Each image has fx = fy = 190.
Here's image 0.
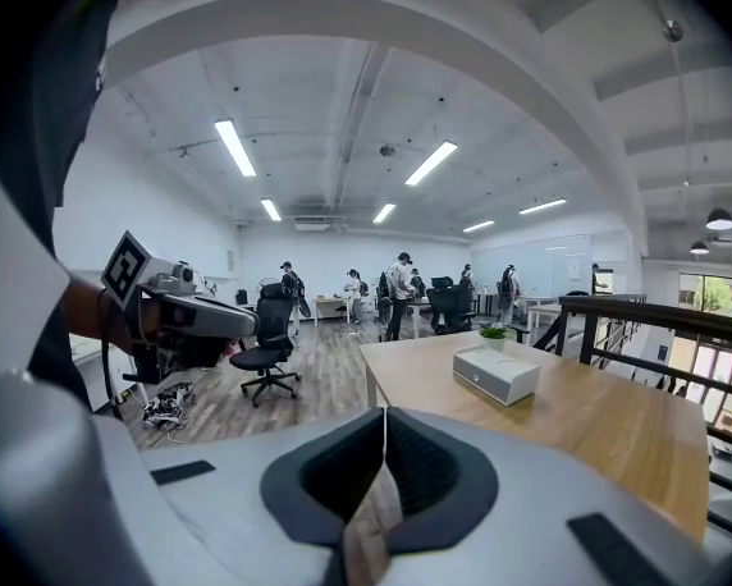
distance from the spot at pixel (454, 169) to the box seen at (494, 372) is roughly 4.66 m
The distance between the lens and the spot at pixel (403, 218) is 6.06 m.
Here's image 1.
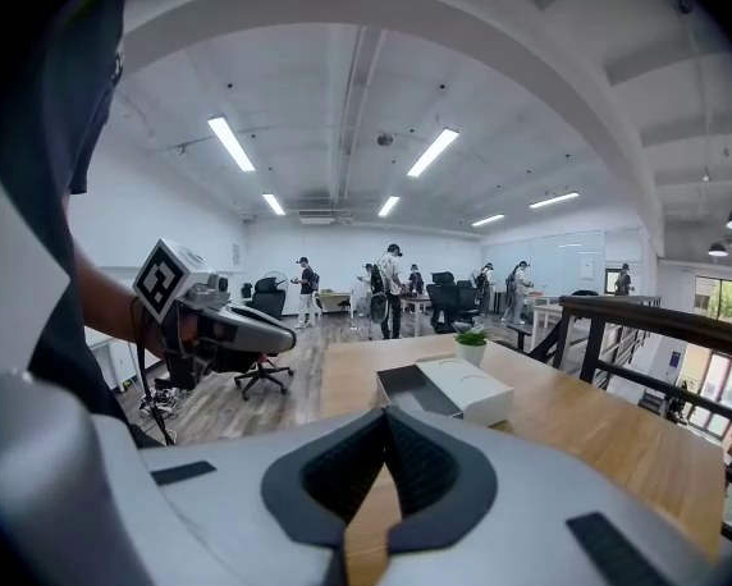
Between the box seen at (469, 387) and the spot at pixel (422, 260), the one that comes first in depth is the box seen at (469, 387).
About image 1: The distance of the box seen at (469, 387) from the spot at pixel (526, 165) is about 5.20 m.
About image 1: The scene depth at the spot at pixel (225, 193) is 3.82 m.
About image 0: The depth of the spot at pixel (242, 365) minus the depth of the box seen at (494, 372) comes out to 1.14 m.
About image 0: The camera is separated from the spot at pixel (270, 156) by 3.01 m.
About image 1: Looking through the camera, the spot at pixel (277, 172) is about 3.67 m away.
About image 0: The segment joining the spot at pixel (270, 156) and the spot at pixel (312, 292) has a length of 3.66 m.
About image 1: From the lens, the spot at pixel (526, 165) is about 3.05 m away.
